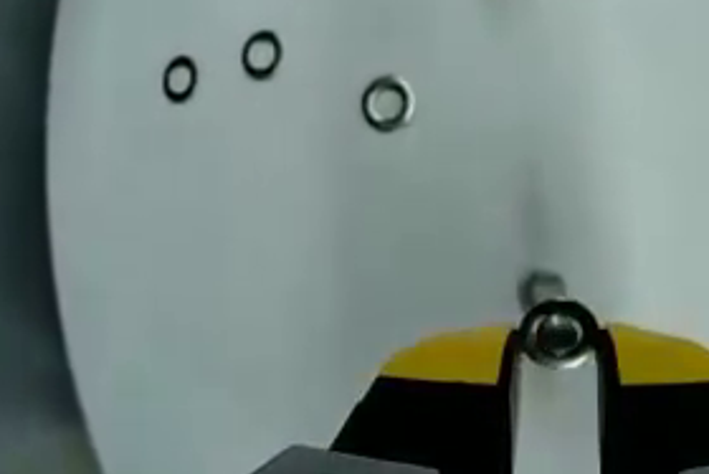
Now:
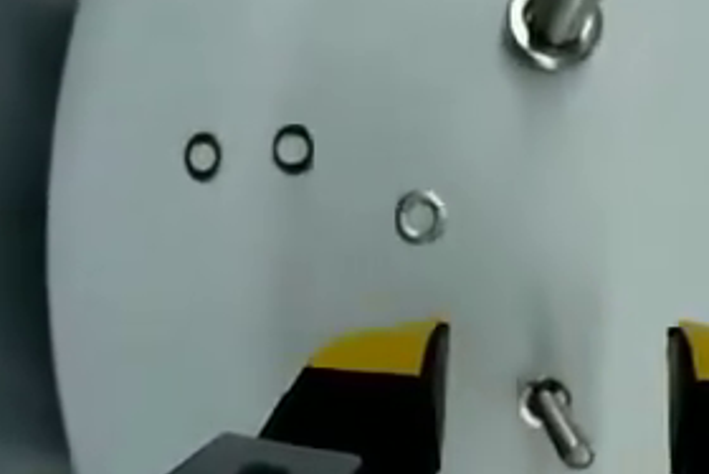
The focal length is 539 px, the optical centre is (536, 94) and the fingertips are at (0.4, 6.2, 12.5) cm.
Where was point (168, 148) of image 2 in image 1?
[149, 76]
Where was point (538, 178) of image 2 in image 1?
[507, 49]
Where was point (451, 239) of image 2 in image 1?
[422, 122]
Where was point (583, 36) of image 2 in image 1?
out of view
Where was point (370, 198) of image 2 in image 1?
[338, 92]
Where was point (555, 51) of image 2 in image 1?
out of view
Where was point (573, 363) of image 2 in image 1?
[569, 247]
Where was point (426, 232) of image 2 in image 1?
[394, 117]
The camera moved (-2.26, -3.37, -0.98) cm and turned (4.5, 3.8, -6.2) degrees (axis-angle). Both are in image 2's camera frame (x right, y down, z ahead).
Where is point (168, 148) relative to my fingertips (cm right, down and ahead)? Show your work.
Same point in image 1: (149, 76)
Lens distortion: too large to triangulate
Depth by eye ≈ 18.2 cm
Right of the camera ≈ -15.0 cm
Down from the camera ≈ 2.2 cm
Offset = (right, down, depth) - fingertips = (-15.0, 2.2, 18.2) - (0.4, 6.2, 12.5) = (-15.4, -4.0, 5.7) cm
Between the fingers? no
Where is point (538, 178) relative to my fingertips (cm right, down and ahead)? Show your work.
Same point in image 1: (507, 49)
Lens distortion: small
With the camera's turn undone = (507, 49) rotated by (-4.5, -3.8, 6.2) degrees = (474, 86)
Shift in y = 86 - 178 = -92 px
Pixels from centre = 86 - 94 = -8 px
Depth = (focal length · move down - pixels from centre · move ahead) / shift = (539 · (-3.37) - (-8) · (-0.98)) / (-92) = (-1816.43 - 7.84) / (-92) = -1824.27 / (-92) = 19.8 cm
Right of the camera = (x - centre x) · depth / focal length = (538 - 536) · 19.8 / 539 = 0.1 cm
Down from the camera = (y - centre y) · depth / focal length = (178 - 94) · 19.8 / 539 = 3.1 cm
Offset = (right, down, depth) - fingertips = (0.1, 3.1, 19.8) - (0.4, 6.2, 12.5) = (-0.3, -3.1, 7.3) cm
Between the fingers? no
